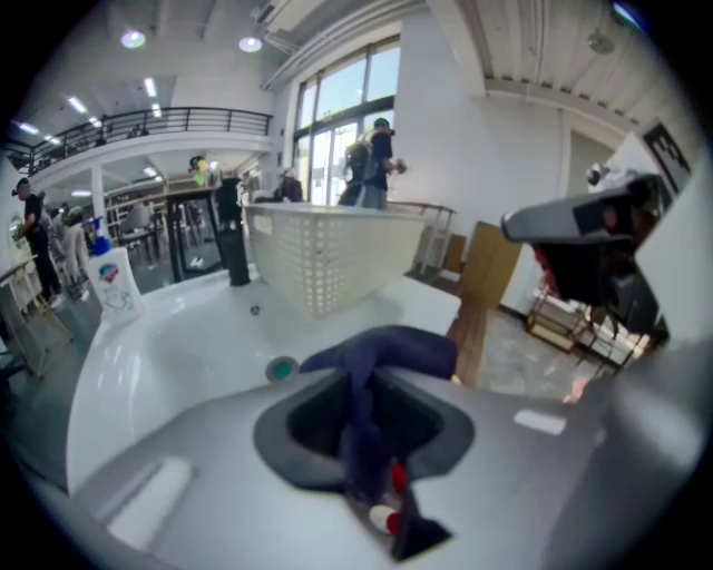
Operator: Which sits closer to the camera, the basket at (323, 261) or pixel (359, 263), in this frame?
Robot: basket at (323, 261)
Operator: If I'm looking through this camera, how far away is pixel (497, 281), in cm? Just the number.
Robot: 172.1
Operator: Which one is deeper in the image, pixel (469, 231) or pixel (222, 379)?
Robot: pixel (469, 231)
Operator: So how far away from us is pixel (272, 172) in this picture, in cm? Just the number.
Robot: 415.1
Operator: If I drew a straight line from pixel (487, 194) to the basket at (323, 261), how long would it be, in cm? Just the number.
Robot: 231.7
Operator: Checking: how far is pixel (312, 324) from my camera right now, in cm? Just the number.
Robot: 22.6
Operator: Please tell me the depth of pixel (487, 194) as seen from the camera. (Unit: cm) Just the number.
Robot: 152.9
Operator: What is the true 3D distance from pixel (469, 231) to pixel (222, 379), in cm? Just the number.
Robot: 241.1
